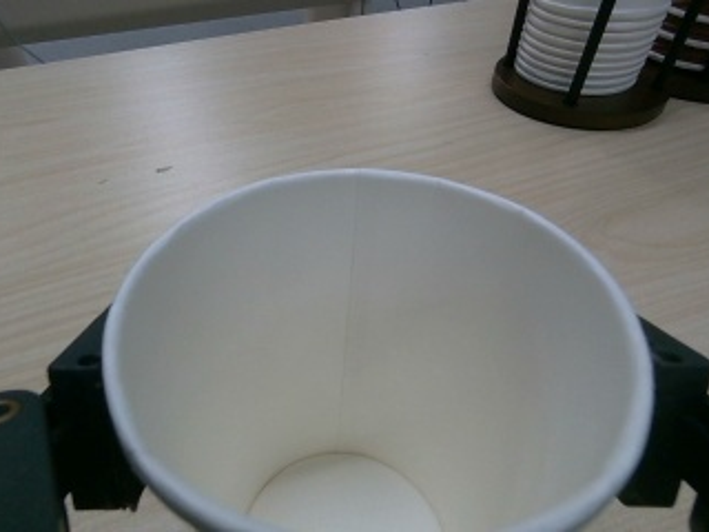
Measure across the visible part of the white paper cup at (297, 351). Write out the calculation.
True span: about 6.8 cm
Endpoints: (105, 351), (645, 351)
Apparent span = 645 - 105 = 540 px
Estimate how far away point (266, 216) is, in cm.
8.3
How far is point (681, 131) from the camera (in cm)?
28.4
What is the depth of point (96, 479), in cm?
7.4
